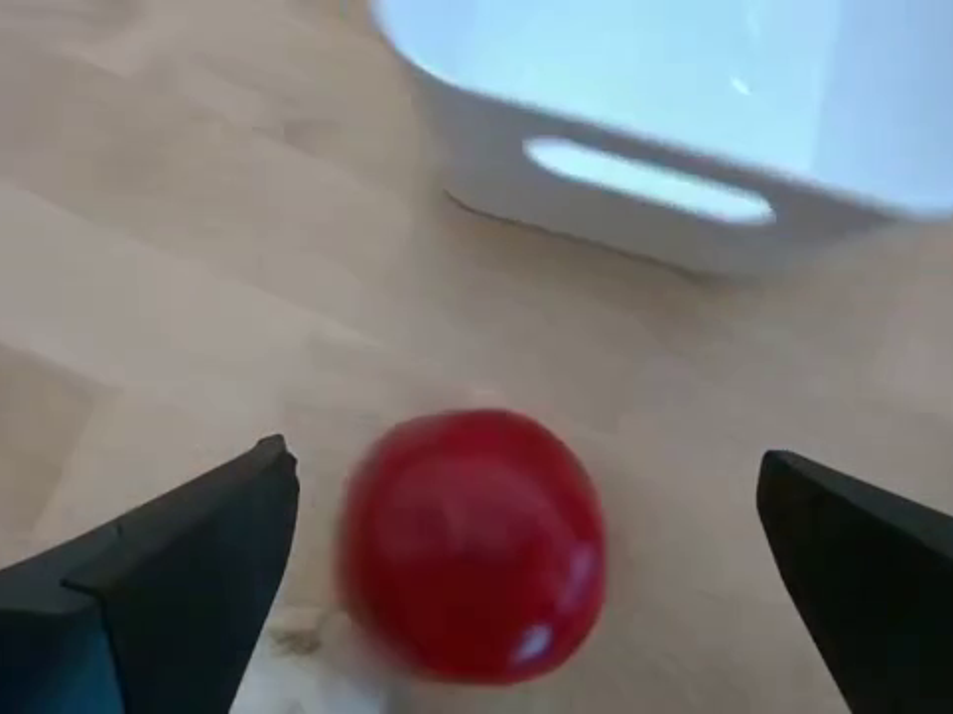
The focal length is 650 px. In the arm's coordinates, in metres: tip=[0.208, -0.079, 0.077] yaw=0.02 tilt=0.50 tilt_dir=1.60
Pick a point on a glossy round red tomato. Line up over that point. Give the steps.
Glossy round red tomato: pixel (471, 552)
Going straight down, the gripper lands at: (527, 467)
Gap right in the picture ≈ -0.013 m
Gap up in the picture ≈ -0.019 m
Picture right, in the arm's axes = (cos(yaw), sin(yaw)) = (cos(0.02), sin(0.02)) = (1.000, 0.020)
Picture up, in the arm's axes = (-sin(yaw), cos(yaw)) = (-0.020, 1.000)
Move = gap right × picture right + gap up × picture up = -0.013 × (1.000, 0.020) + (-0.019) × (-0.020, 1.000) = (-0.013, -0.019) m
New position = tip + move = (0.208, -0.079) + (-0.013, -0.019) = (0.195, -0.098) m
Distance to move = √((-0.013)² + (-0.019)²) = 0.023 m
Already lined up (within 0.02 m)? 0.023 ≥ 0.02, so no
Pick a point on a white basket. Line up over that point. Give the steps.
White basket: pixel (654, 110)
Going straight down, the gripper lands at: (527, 467)
Gap right in the picture ≈ 0.046 m
Gap up in the picture ≈ 0.116 m
Picture right, in the arm's axes = (cos(yaw), sin(yaw)) = (cos(0.02), sin(0.02)) = (1.000, 0.020)
Picture up, in the arm's axes = (-sin(yaw), cos(yaw)) = (-0.020, 1.000)
Move = gap right × picture right + gap up × picture up = 0.046 × (1.000, 0.020) + 0.116 × (-0.020, 1.000) = (0.044, 0.117) m
New position = tip + move = (0.208, -0.079) + (0.044, 0.117) = (0.252, 0.038) m
Distance to move = √(0.044² + 0.117²) = 0.125 m
Already lined up (within 0.02 m)? 0.125 ≥ 0.02, so no
